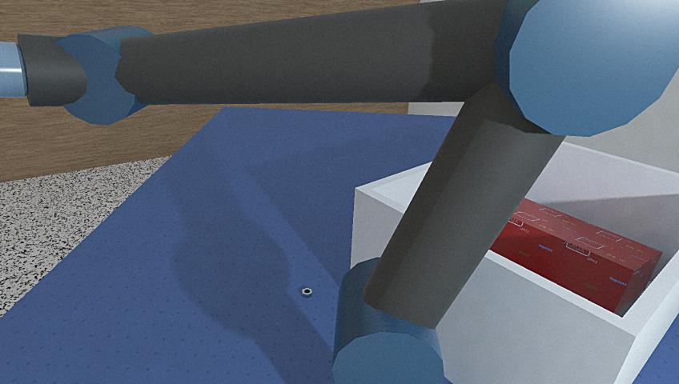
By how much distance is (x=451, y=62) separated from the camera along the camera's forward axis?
0.225 metres

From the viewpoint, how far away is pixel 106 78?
351mm

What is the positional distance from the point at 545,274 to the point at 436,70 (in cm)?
42.7

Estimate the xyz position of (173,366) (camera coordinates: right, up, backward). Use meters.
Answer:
(-0.185, -0.194, -0.465)

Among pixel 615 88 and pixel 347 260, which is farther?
pixel 347 260

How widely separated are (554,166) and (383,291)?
540mm

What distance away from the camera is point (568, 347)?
34.0cm

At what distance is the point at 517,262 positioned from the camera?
58.0 centimetres

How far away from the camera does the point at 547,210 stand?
67.6 cm

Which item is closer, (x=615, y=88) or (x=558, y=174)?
(x=615, y=88)

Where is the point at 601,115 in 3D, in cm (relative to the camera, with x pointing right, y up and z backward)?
(12.6, 3.7, -20.0)

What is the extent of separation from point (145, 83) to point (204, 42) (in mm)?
72

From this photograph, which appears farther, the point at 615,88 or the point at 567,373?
the point at 567,373

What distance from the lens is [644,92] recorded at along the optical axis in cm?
19.4

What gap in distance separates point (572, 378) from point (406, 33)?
309 millimetres

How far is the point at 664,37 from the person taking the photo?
18.3cm

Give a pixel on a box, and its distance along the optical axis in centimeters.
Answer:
(577, 255), 52.4 centimeters

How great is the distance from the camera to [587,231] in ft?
1.986
